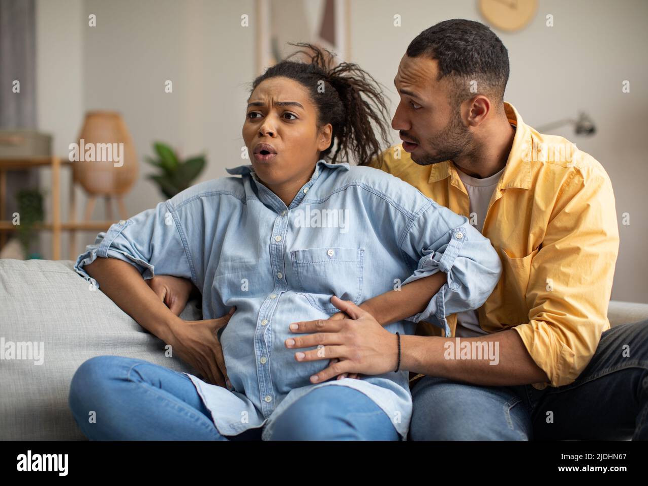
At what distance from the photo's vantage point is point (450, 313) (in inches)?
52.3

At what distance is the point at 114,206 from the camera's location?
13.7ft

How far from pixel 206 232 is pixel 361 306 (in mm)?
404

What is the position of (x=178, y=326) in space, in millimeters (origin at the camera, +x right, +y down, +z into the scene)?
(-309, 177, 1320)

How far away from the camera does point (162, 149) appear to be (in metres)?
3.70

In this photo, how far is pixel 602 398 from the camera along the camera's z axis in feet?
4.04

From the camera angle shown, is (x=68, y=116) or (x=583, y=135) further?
(x=68, y=116)

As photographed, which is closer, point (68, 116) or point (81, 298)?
point (81, 298)

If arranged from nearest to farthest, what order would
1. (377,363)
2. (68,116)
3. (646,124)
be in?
(377,363), (646,124), (68,116)

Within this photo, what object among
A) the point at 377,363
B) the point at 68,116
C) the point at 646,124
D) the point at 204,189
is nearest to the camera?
the point at 377,363

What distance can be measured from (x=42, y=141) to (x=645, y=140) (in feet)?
11.4

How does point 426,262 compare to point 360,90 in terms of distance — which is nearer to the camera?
point 426,262

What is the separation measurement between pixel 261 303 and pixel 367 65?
267 cm

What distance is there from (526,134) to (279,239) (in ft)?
2.05

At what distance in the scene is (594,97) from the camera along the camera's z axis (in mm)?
3453

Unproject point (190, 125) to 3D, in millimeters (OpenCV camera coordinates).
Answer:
(-868, -767, 4052)

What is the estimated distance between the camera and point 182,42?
13.1ft

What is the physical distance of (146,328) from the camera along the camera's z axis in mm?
1354

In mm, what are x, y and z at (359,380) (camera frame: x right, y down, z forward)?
(68, 262, 1189)

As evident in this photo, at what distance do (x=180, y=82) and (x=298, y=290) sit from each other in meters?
3.06

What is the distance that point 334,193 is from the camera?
1.39m

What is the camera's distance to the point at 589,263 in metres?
1.25

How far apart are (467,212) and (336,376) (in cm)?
52
